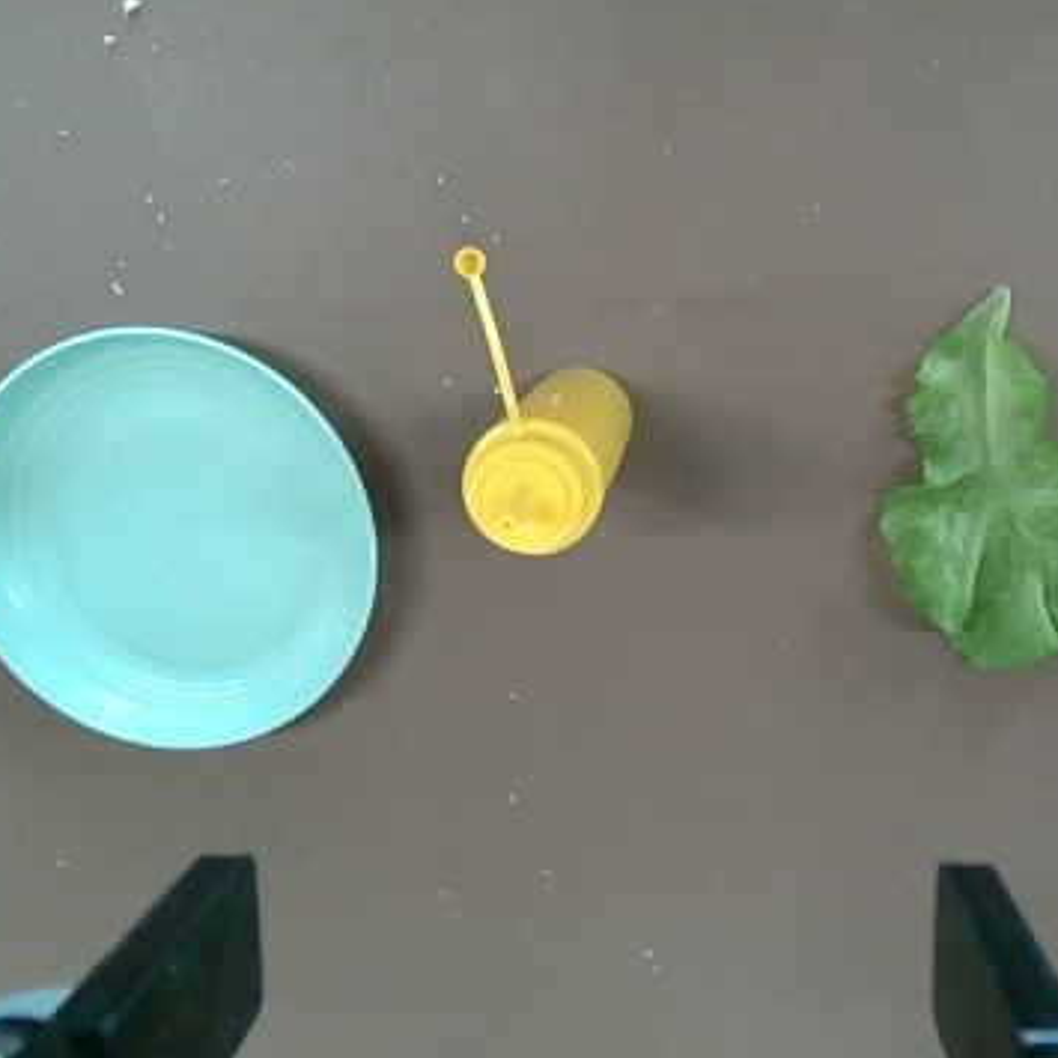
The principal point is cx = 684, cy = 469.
How many cm is the leaf from the camera along each axis? The axes are x right, y down, z forward; give signed x, y, z. (15.4, 3.2, 52.3)
Please state where the yellow squeeze bottle is relative to the camera as three numbers (x, y, z) in cm, using axes x right, y down, z forward. (-4.7, 0.1, 37.6)
